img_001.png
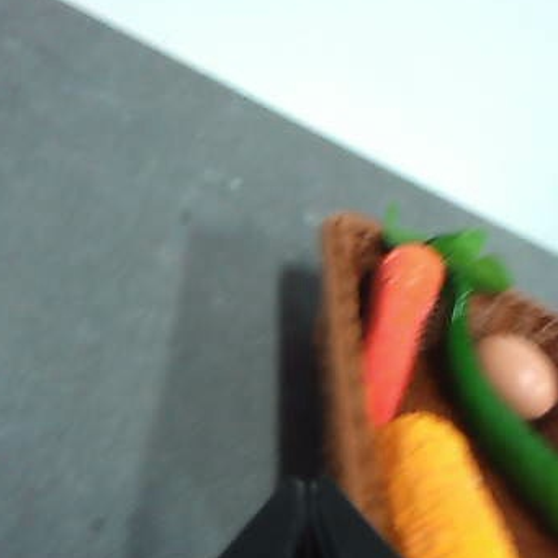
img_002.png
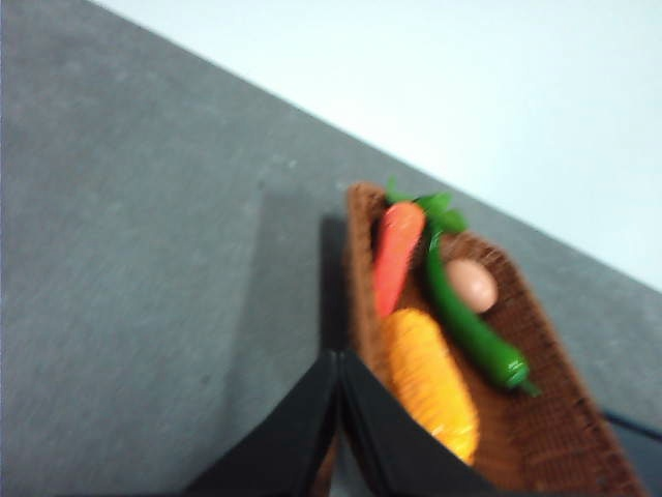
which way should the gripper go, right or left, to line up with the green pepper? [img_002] Right
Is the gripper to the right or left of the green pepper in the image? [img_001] Left
